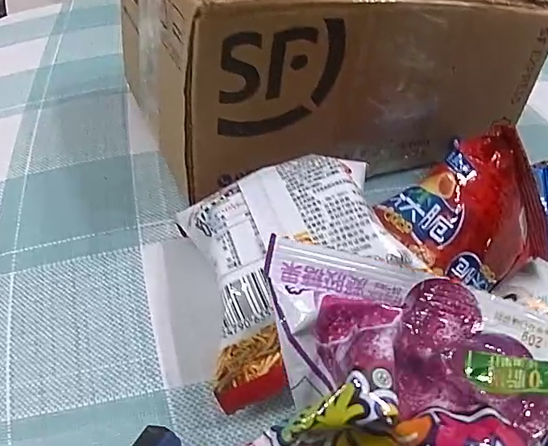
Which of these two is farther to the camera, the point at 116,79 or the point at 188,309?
the point at 116,79

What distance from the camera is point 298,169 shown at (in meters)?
0.23

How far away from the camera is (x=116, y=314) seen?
244mm

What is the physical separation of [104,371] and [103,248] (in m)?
0.08

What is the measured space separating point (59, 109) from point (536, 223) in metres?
0.38

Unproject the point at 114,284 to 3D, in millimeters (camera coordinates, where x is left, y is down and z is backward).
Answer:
(88, 30, -259)

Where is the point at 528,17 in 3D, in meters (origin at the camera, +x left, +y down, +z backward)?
(-0.161, -0.145, -0.282)

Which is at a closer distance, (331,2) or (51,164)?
(331,2)

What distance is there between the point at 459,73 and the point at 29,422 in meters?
0.31

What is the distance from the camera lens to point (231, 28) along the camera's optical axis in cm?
22.0

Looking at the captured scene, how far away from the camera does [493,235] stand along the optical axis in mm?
222

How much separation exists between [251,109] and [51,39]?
0.41 meters

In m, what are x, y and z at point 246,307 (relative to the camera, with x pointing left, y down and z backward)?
(0.011, 0.033, -0.194)

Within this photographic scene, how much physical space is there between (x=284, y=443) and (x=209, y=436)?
4.36 inches

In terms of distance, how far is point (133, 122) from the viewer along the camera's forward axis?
0.38 m

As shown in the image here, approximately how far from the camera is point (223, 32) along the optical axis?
220 millimetres

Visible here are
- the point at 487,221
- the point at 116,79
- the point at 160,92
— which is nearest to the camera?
the point at 487,221

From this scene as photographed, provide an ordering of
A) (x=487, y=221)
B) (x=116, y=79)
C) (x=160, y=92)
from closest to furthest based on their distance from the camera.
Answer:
(x=487, y=221), (x=160, y=92), (x=116, y=79)

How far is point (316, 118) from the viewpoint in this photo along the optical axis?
27.8 centimetres

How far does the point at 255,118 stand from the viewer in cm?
26.2

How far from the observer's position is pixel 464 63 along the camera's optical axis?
29.1cm

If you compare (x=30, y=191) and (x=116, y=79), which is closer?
(x=30, y=191)

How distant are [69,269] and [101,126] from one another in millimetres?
151
